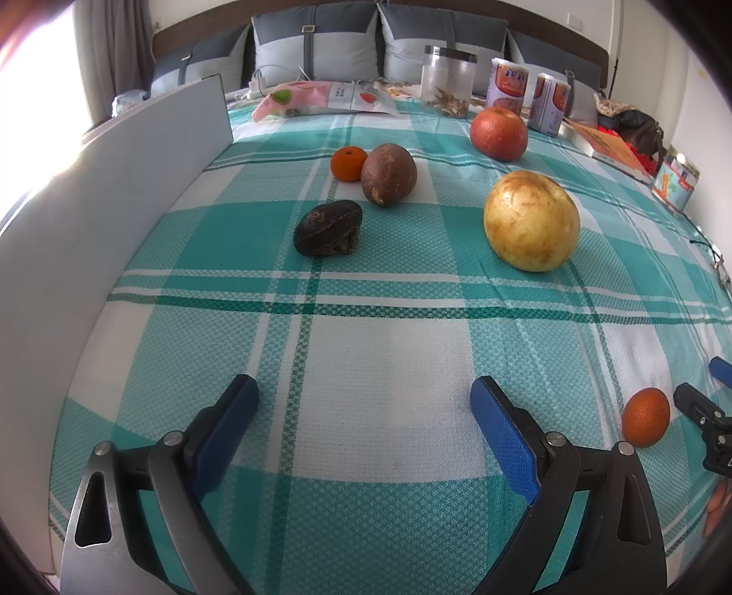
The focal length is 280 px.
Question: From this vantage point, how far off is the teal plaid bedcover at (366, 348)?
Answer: 12.6 cm

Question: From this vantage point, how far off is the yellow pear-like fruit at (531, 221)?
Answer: 12.4 cm

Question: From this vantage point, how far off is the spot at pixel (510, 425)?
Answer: 7.6 cm

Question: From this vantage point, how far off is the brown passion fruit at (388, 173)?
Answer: 16.7 cm

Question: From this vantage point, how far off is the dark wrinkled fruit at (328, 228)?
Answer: 14.2 cm

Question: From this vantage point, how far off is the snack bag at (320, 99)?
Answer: 32.2 cm

